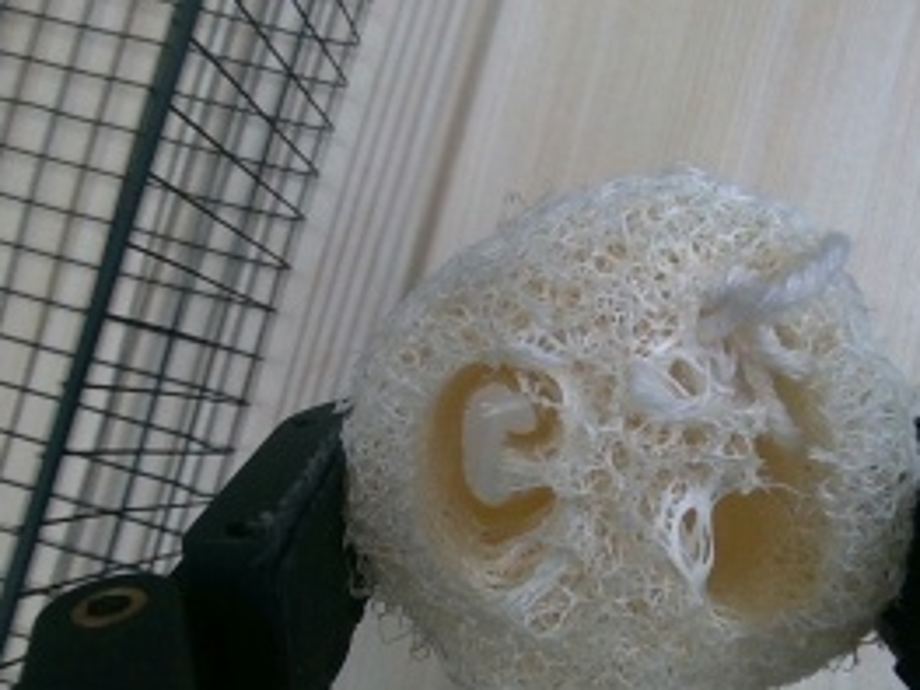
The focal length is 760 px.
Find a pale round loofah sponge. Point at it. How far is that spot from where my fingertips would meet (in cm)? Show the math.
Where the fingertips would meet: at (600, 453), depth ~ 11.4 cm
Pale round loofah sponge: at (631, 432), depth ~ 7.8 cm
Forward = object depth - fingertip depth = 7.8 - 11.4 = -3.6 cm
Right of the fingertips ~ 0.0 cm
Down from the fingertips ~ -0.4 cm
Straight-line distance = sqrt(forward**2 + right**2 + down**2) = sqrt((-3.6)**2 + 0.0**2 + (-0.4)**2) = 3.6 cm
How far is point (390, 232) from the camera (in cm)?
21.0
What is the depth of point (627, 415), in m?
0.078
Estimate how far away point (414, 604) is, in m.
0.084
